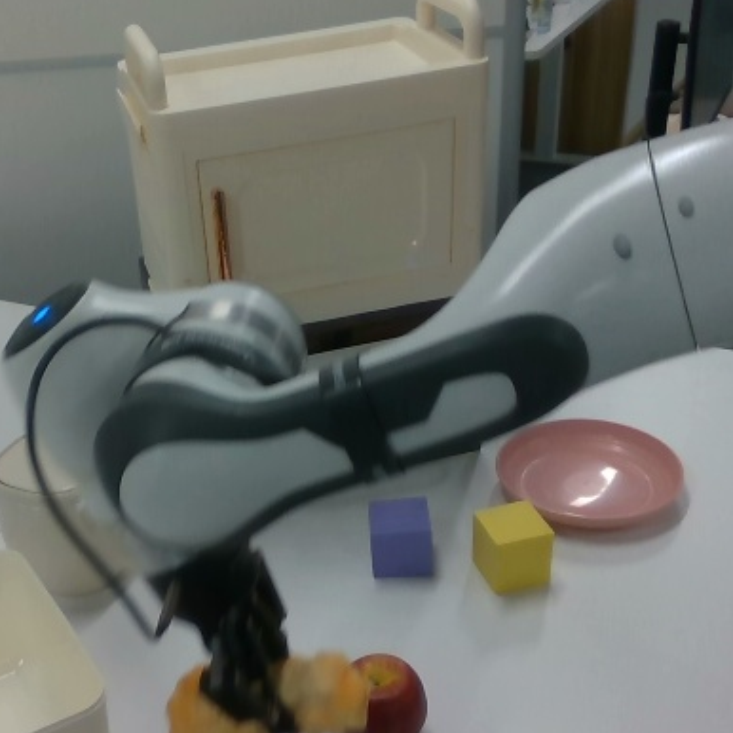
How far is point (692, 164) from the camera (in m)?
0.55
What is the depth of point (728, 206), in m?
0.54
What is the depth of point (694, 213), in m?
0.54
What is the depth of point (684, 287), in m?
0.55
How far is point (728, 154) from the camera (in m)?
0.55
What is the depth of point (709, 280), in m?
0.55
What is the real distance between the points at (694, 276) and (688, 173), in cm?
4.9
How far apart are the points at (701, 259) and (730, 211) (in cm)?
2.5
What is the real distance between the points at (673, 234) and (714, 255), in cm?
2.1
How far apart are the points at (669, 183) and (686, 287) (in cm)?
5.1
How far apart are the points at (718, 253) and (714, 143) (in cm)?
5.6
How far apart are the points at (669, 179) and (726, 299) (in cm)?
6.3
